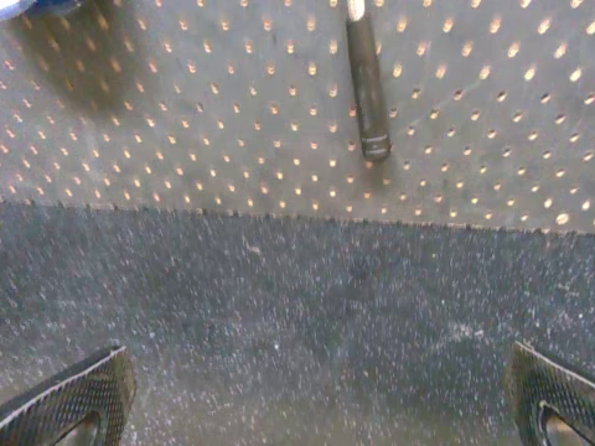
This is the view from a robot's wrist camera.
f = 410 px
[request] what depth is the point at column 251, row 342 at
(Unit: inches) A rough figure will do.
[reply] 10
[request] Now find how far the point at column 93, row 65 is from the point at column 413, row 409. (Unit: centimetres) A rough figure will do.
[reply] 29
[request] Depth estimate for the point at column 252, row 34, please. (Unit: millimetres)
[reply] 244
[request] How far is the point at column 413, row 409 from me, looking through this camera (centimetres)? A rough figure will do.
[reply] 21
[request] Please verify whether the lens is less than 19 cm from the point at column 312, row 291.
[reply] no
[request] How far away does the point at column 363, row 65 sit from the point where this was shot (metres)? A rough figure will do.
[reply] 0.23
